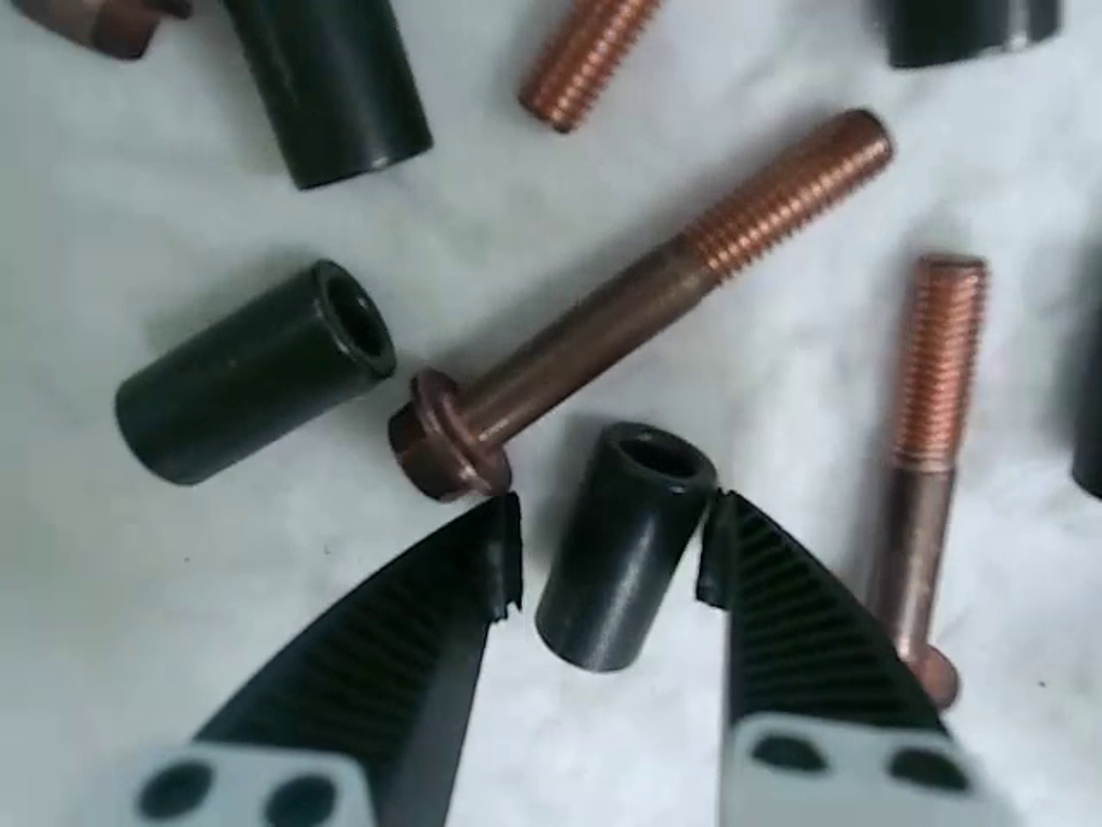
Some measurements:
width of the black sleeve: 17 mm
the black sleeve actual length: 38 mm
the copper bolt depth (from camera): 99 mm
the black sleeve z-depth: 108 mm
